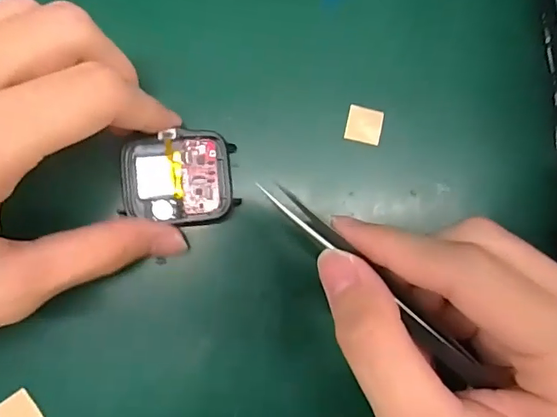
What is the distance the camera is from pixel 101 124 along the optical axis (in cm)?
14.8

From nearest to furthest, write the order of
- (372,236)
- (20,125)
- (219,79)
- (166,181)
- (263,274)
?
(20,125), (372,236), (166,181), (263,274), (219,79)

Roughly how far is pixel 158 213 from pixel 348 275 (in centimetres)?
8.0

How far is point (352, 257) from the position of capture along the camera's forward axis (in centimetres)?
16.4

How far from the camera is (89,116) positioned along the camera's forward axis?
143mm

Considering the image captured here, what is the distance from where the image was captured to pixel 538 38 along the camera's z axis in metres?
0.221

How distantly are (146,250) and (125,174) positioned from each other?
0.110ft

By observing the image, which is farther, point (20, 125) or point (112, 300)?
point (112, 300)

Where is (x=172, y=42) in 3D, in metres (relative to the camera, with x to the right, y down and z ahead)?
(-0.051, -0.080, 0.228)

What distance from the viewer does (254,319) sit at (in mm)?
214

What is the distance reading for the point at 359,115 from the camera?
0.211 m

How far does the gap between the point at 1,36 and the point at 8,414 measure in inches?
5.64

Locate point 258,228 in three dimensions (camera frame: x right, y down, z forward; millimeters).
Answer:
(-9, 9, 215)

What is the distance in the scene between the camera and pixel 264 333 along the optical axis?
213 mm

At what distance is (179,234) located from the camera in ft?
0.622

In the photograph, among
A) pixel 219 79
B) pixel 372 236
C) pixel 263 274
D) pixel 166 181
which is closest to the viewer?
pixel 372 236

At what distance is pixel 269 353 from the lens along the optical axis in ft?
0.696

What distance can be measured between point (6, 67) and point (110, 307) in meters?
0.104

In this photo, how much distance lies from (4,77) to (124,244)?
2.71 inches

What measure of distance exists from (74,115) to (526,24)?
201 mm

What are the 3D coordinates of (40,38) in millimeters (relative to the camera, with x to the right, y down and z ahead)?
(-72, -51, 141)

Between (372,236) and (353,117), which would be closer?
(372,236)

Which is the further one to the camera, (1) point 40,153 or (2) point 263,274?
(2) point 263,274
